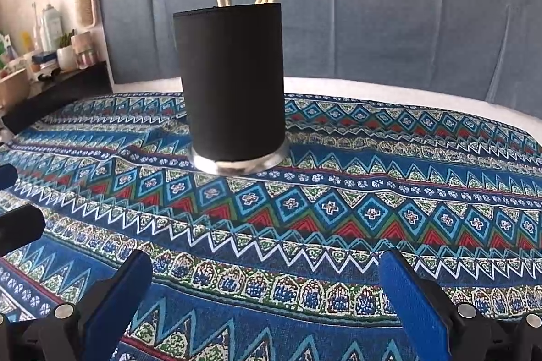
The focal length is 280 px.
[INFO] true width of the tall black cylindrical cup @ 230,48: 10.0 centimeters
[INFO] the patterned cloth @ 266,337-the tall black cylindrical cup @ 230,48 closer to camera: the patterned cloth
